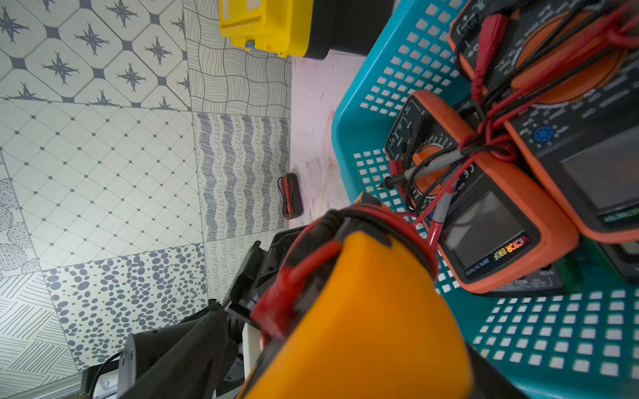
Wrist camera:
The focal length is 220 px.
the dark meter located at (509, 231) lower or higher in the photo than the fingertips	Higher
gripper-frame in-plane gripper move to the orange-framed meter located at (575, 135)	Right 14 cm; up 6 cm
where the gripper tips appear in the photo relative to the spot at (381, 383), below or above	Above
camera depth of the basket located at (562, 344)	14 cm
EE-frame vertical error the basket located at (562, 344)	Down 5 cm
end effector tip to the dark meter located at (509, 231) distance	14 cm
